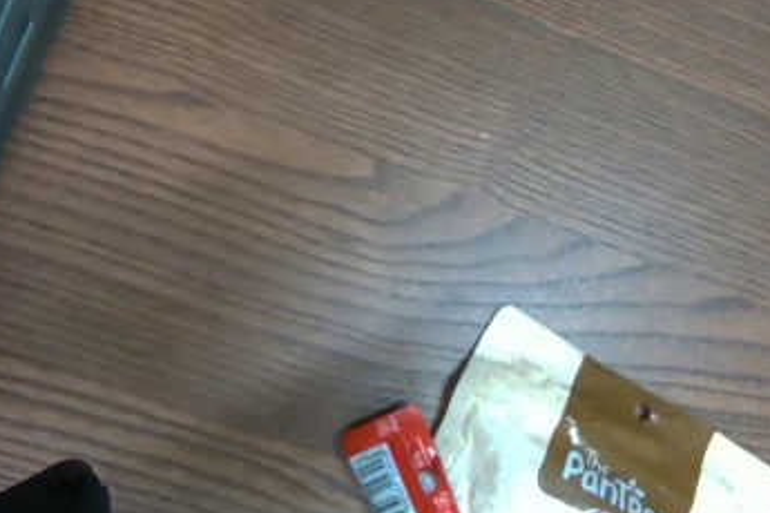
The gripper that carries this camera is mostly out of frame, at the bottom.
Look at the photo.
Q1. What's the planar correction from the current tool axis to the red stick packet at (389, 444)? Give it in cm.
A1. 3.5 cm left / 12.1 cm down.

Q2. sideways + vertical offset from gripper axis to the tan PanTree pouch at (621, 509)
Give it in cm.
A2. 5.7 cm right / 14.7 cm down.

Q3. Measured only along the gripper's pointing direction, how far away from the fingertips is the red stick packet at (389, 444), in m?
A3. 0.149 m.

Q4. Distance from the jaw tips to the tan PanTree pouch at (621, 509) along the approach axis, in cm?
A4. 14.1 cm.

